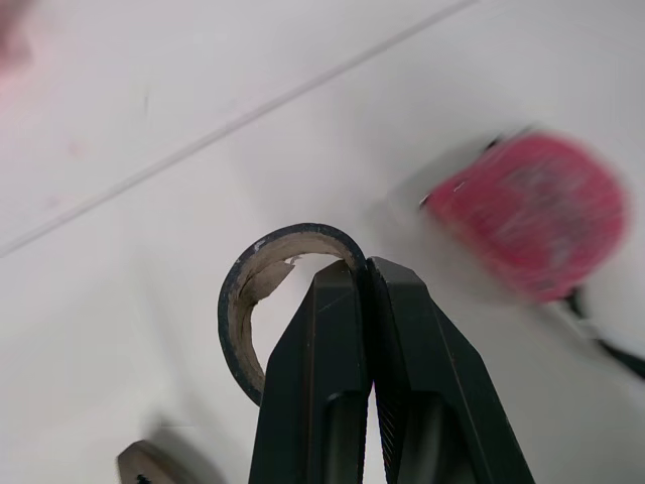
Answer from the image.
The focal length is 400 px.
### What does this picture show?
A dark gripper holds the edge of a roll with a torn cardboard-like inside above a white surface, with a scuffed red tape measure and part of a brown object nearby.

### Estimate the distance from the camera to the tape roll @ column 231, row 324. Use centimetres. Just the number.
8.9

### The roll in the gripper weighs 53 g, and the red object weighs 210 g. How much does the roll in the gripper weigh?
The roll in the gripper weighs 53 g.

### Verify: the point at column 29, row 219 has smaller depth from the camera than the point at column 388, row 246. Answer yes or no.
No.

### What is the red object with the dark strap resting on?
It is resting on a white surface.

### If you stretched a string from the point at column 388, row 246 straight to the point at column 29, row 219, how long would it be? Use centimetres. Just the number.
18.0

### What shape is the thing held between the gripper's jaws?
A round ring

### depth of the point at column 110, row 220
Use centimetres. Just the number.
19.2

